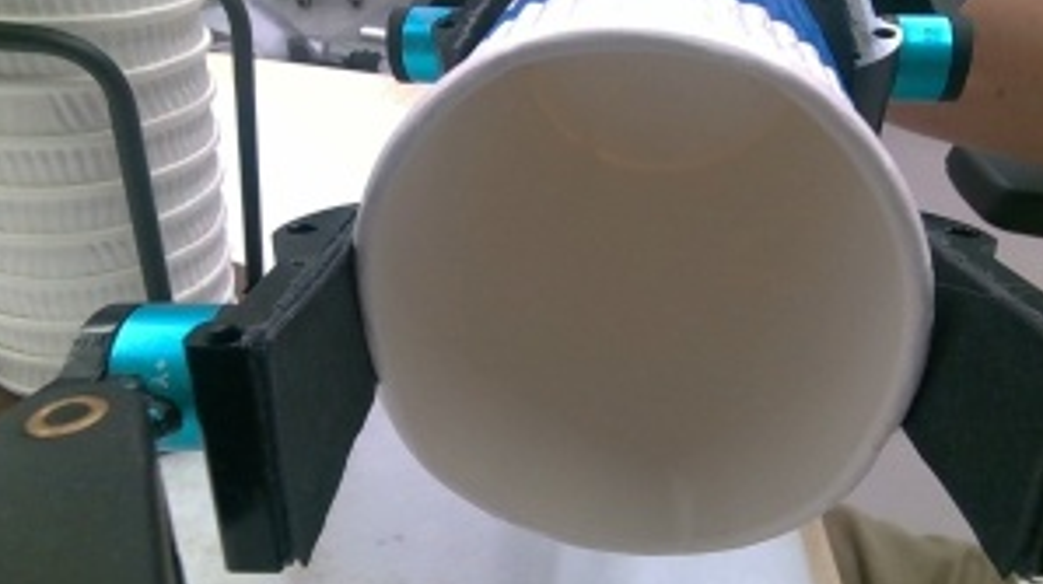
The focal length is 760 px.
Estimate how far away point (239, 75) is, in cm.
24.9
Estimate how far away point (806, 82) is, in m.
0.070
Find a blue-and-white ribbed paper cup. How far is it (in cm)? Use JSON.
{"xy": [607, 403], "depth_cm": 9.7}
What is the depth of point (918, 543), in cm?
34.0
